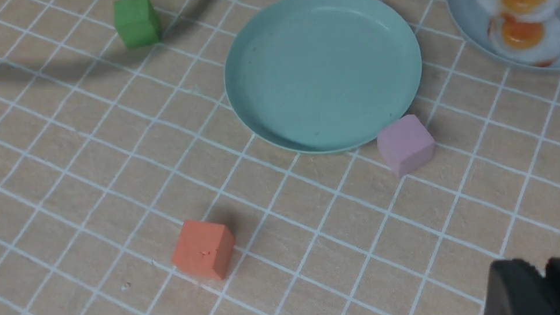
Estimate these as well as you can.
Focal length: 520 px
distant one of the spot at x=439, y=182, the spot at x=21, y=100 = the spot at x=21, y=100
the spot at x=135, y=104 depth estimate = 54.0 cm
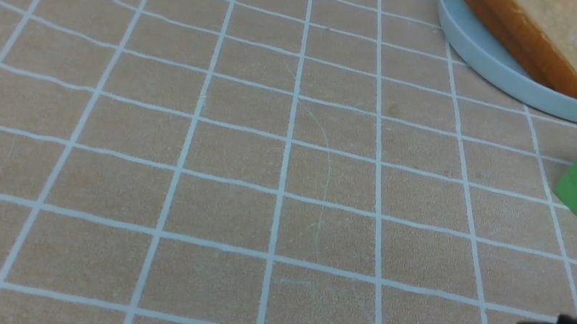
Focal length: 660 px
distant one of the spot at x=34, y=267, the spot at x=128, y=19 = the spot at x=128, y=19
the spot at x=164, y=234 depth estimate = 28.9 cm
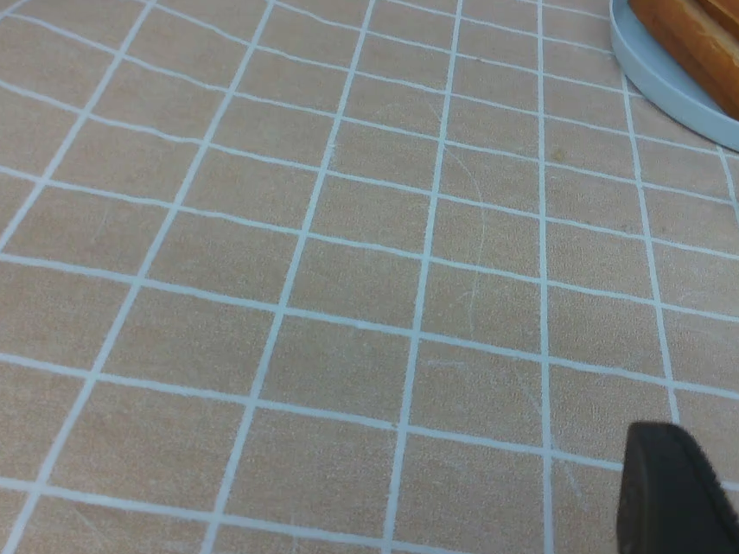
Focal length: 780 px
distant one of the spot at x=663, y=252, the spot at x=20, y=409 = the spot at x=663, y=252
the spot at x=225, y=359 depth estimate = 27.4 cm
